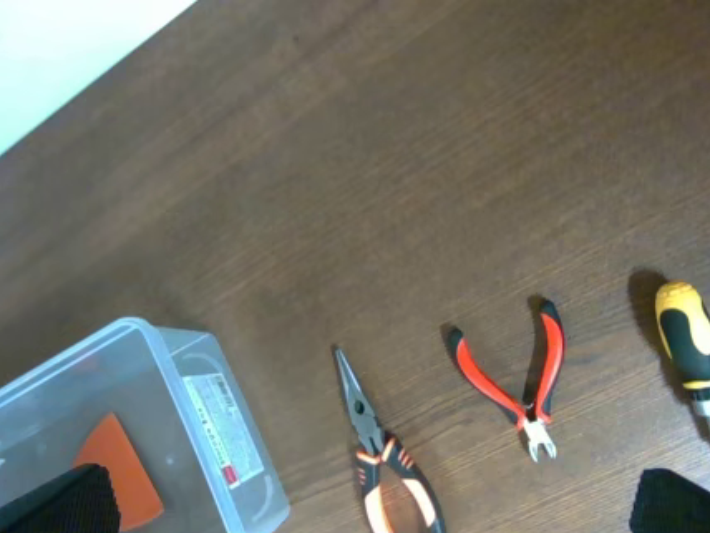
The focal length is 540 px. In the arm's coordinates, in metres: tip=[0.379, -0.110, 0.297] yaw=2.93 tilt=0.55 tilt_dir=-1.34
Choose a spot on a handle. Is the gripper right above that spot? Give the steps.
Handle: pixel (471, 372)
Going straight down, the gripper lands at: (479, 373)
Gap right in the image ≈ -0.004 m
Gap up in the image ≈ 0.000 m
Image right, in the arm's axes = (cos(yaw), sin(yaw)) = (cos(2.93), sin(2.93)) = (-0.978, 0.210)
Image up, in the arm's axes = (-sin(yaw), cos(yaw)) = (-0.210, -0.978)
Move = gap right · image right + gap up · image up = -0.004 · (-0.978, 0.210) + 0.000 · (-0.210, -0.978) = (0.004, -0.001) m
New position = tip + move = (0.379, -0.110) + (0.004, -0.001) = (0.383, -0.111) m
Length of the move = √(0.004² + (-0.001)²) = 0.004 m
Lined up (within 0.02 m)? 0.004 < 0.02, so yes
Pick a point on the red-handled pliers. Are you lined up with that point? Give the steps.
Red-handled pliers: pixel (531, 414)
Going straight down, the gripper lands at: (479, 373)
Gap right in the image ≈ 0.035 m
Gap up in the image ≈ -0.027 m
Image right, in the arm's axes = (cos(yaw), sin(yaw)) = (cos(2.93), sin(2.93)) = (-0.978, 0.210)
Image up, in the arm's axes = (-sin(yaw), cos(yaw)) = (-0.210, -0.978)
Move = gap right · image right + gap up · image up = 0.035 · (-0.978, 0.210) + (-0.027) · (-0.210, -0.978) = (-0.029, 0.034) m
New position = tip + move = (0.379, -0.110) + (-0.029, 0.034) = (0.350, -0.076) m
Length of the move = √((-0.029)² + 0.034²) = 0.045 m
Lined up (within 0.02 m)? 0.045 ≥ 0.02, so no
